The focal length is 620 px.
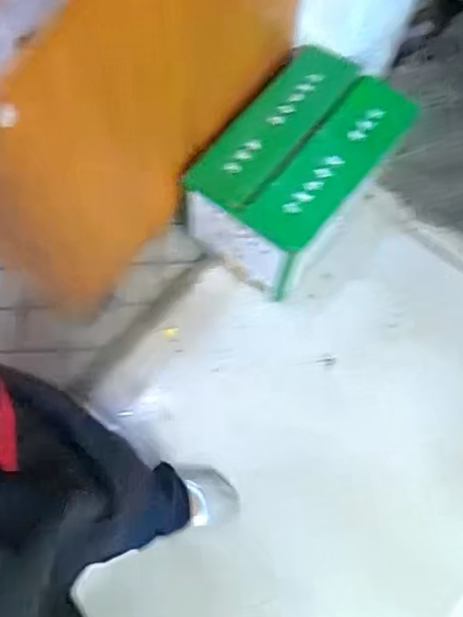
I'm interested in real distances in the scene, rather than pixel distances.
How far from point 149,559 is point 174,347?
1.479ft

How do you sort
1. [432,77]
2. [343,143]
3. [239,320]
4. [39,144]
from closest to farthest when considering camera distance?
[39,144], [343,143], [239,320], [432,77]

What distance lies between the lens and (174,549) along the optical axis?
1.344 meters

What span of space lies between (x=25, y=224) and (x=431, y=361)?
34.79 inches

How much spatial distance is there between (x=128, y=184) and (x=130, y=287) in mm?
257

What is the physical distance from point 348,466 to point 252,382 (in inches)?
10.02

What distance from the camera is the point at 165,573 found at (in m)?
1.336

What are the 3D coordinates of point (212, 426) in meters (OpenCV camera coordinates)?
(-0.043, 0.248, 1.332)

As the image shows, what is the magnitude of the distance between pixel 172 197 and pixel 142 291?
22.8 centimetres

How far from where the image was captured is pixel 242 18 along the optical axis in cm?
93.3

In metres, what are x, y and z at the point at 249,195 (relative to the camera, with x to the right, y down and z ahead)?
(0.034, -0.218, 1.190)

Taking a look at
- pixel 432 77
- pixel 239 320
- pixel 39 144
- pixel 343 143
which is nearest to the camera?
pixel 39 144

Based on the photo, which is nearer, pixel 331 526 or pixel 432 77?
pixel 331 526

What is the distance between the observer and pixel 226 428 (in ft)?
4.380

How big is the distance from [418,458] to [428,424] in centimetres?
7.0

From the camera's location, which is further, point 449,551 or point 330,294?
point 330,294

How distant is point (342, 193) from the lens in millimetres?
1230

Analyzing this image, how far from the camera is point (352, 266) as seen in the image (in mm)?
1419

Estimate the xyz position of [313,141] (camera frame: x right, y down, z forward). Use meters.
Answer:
(0.163, -0.336, 1.237)

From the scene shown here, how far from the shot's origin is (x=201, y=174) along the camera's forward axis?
121.3 cm

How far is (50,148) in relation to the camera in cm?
108.0

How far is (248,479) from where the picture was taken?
1326mm
